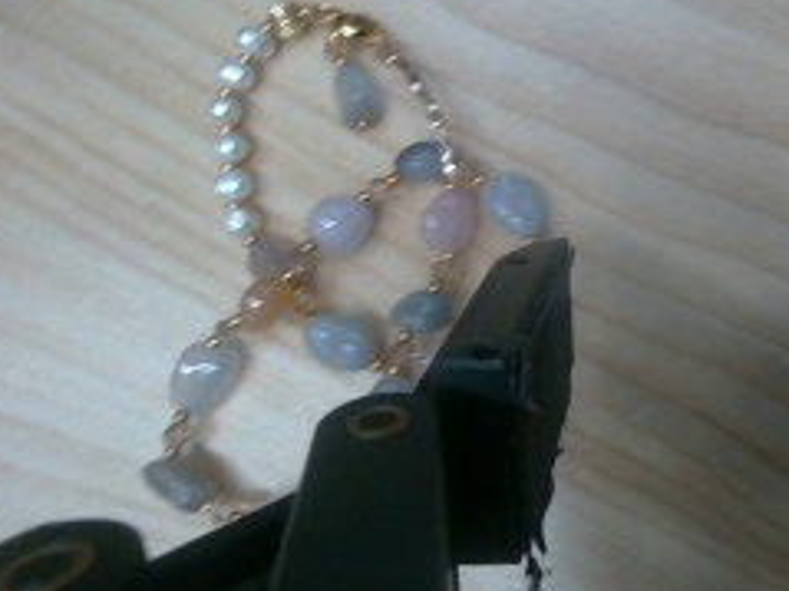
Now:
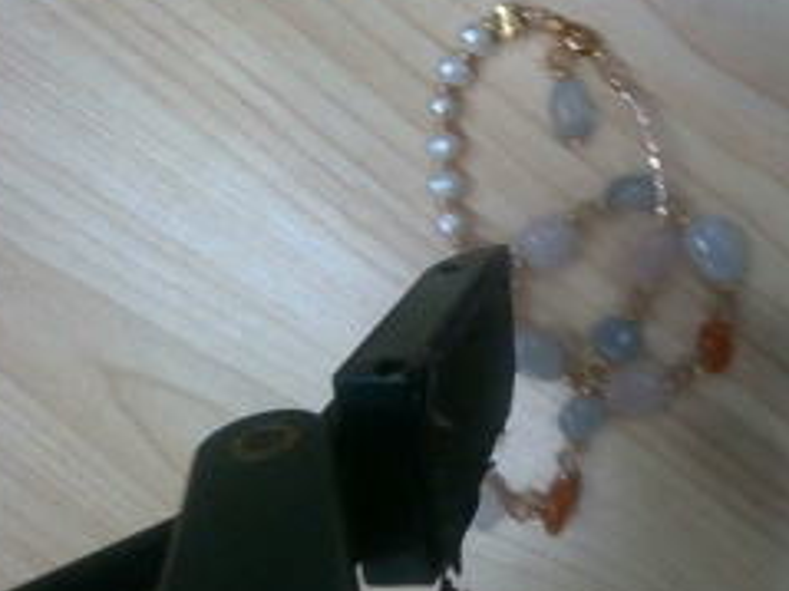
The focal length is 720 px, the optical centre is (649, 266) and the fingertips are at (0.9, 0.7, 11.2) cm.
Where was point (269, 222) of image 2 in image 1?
[55, 256]
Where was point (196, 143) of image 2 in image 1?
out of view
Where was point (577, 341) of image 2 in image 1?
[379, 322]
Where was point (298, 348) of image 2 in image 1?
[90, 383]
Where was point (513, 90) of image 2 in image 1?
[301, 88]
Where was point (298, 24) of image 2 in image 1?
[81, 58]
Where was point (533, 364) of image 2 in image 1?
[340, 354]
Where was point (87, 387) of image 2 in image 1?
out of view
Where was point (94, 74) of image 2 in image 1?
out of view
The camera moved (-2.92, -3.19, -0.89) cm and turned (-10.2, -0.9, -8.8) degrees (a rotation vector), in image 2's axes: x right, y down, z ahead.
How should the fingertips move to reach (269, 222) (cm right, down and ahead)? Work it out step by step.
In image 1: (55, 256)
Lens distortion: small
Corrected for the turn = (55, 256) rotated by (10.2, 0.9, 8.8) degrees = (75, 35)
Parallax in x = 75 - 269 = -194 px
Pixels from centre = 75 - 649 = -574 px
Depth = (focal length · move right - pixels from centre · move ahead) / parallax = (720 · (-2.92) - (-574) · (-0.89)) / (-194) = (-2102.4 - 510.86) / (-194) = -2613.26 / (-194) = 13.5 cm
Right of the camera = (x - centre x) · depth / focal length = (269 - 649) · 13.5 / 720 = -7.1 cm
Down from the camera = (y - centre y) · depth / focal length = (222 - 266) · 13.5 / 720 = -0.8 cm
From the fingertips = (right, down, depth) - fingertips = (-7.1, -0.8, 13.5) - (0.9, 0.7, 11.2) = (-8.0, -1.5, 2.3) cm
Between the fingers? no
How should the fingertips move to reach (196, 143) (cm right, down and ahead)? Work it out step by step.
In image 1: out of view, so can't triangulate
Depth ≈ 13.2 cm
Right of the camera = (x - centre x) · depth / focal length = (196 - 649) · 13.2 / 720 = -8.3 cm
Down from the camera = (y - centre y) · depth / focal length = (143 - 266) · 13.2 / 720 = -2.3 cm
From the fingertips = (right, down, depth) - fingertips = (-8.3, -2.3, 13.2) - (0.9, 0.7, 11.2) = (-9.2, -3.0, 2.0) cm
Between the fingers? no
